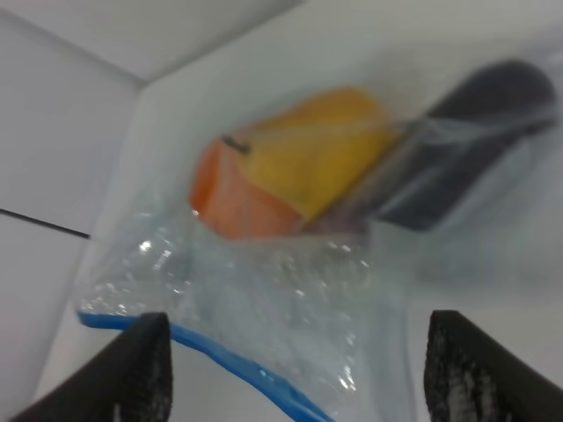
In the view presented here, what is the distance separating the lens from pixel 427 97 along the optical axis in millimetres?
295

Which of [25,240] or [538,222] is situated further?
[25,240]

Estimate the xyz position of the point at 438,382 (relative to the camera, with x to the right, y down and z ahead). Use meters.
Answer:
(0.032, 0.035, 0.111)

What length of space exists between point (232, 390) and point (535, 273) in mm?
217

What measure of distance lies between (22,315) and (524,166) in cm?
72.6

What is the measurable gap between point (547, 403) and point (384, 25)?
0.31 metres

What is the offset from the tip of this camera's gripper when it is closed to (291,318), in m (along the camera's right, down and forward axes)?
(0.002, 0.034, 0.203)

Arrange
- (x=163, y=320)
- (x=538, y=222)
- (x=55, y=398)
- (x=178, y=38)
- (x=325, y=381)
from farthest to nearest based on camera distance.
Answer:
1. (x=178, y=38)
2. (x=325, y=381)
3. (x=538, y=222)
4. (x=163, y=320)
5. (x=55, y=398)

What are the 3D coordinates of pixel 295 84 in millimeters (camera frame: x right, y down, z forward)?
(9, -100, 418)

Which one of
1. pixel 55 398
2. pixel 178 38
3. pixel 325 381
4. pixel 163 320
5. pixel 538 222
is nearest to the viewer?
pixel 55 398

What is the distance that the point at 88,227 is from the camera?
0.78 meters

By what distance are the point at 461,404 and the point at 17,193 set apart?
74.5cm

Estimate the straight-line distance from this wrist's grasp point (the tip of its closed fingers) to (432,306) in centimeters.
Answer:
14.4

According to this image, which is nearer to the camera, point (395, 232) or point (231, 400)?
point (395, 232)

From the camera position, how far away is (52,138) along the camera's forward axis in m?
0.74

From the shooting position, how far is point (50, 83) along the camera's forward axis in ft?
2.37

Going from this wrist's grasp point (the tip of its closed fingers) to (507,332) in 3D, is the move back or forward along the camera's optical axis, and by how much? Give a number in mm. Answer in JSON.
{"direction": "forward", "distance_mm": 95}

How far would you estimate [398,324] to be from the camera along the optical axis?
0.26m

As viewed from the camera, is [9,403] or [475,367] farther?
[9,403]

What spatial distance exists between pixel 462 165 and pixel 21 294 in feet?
2.28

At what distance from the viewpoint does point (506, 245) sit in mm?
227

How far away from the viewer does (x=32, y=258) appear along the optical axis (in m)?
0.76

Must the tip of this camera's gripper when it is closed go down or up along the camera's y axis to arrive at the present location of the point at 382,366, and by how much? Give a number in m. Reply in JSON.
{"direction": "down", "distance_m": 0.045}

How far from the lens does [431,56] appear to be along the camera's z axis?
0.990 feet

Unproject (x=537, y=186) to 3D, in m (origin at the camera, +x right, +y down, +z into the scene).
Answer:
(0.104, -0.011, 0.223)

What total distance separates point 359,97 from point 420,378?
0.13 metres

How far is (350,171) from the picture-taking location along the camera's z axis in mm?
254
